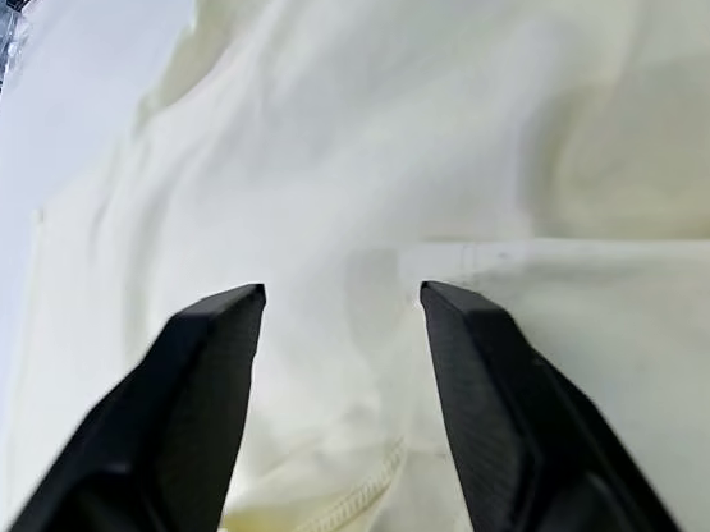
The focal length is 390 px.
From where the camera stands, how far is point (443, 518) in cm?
9.3

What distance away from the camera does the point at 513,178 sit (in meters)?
0.106

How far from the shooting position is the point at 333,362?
0.421ft

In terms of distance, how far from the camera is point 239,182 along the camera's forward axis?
0.640 feet

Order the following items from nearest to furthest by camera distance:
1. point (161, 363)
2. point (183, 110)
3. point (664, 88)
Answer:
point (161, 363), point (664, 88), point (183, 110)

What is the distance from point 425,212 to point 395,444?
0.069 meters

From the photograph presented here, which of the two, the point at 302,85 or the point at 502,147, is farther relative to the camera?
the point at 302,85

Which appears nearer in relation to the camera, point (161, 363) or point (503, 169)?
point (161, 363)

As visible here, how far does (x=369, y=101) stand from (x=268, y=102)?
0.210 ft

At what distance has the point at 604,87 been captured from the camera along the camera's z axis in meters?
0.102

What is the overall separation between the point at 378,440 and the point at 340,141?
112 millimetres

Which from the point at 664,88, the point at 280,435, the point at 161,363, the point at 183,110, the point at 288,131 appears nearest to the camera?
the point at 161,363

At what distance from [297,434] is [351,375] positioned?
0.029m

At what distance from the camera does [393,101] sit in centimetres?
14.8

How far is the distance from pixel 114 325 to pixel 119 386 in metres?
0.193

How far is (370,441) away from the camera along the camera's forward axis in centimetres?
11.2

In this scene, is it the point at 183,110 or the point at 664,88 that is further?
the point at 183,110

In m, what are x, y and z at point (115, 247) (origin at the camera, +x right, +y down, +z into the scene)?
(-0.144, -0.011, 0.242)

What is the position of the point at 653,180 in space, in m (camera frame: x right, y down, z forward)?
(0.071, -0.020, 0.091)

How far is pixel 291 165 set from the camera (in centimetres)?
17.4

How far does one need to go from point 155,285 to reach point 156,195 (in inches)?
2.24

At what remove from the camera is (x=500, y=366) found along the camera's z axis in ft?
0.196

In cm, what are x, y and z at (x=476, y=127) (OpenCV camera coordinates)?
(3.7, -4.2, 11.8)
